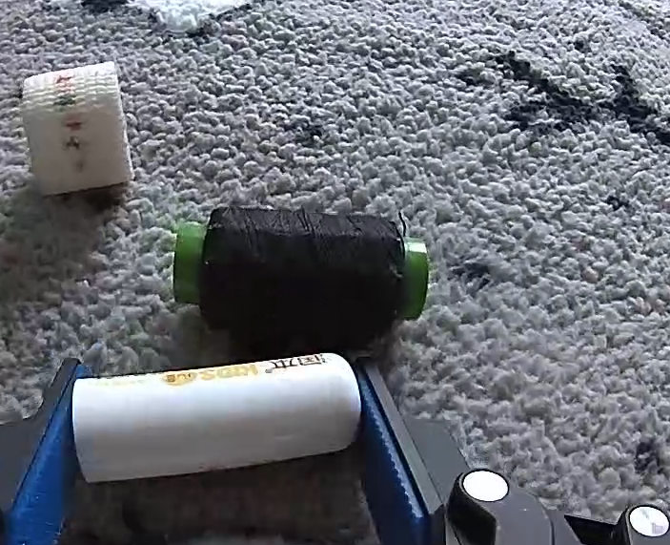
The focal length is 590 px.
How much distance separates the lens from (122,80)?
18.3 centimetres

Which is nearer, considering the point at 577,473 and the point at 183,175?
the point at 577,473

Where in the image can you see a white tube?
(213,411)

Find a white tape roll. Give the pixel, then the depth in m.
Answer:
(78,137), 0.133 m

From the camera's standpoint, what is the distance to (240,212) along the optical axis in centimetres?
12.4

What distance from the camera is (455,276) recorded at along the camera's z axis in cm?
14.9

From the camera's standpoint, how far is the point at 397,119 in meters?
0.18

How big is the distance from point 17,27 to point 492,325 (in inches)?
8.24

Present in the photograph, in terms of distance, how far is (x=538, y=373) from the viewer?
0.14 metres

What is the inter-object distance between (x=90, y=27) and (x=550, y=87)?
176 mm

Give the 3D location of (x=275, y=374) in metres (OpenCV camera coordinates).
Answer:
(-0.011, 0.019, 0.108)

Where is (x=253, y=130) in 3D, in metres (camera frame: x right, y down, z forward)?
(-0.024, -0.042, 0.171)

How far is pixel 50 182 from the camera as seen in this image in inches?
5.45

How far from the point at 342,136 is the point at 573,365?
9.3 centimetres

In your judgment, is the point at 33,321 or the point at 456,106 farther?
the point at 456,106

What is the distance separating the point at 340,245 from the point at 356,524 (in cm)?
5.7

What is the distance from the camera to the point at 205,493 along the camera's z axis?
11.1 centimetres

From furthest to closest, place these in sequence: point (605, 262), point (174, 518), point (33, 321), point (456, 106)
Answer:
1. point (456, 106)
2. point (605, 262)
3. point (33, 321)
4. point (174, 518)

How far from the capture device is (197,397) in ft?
0.34
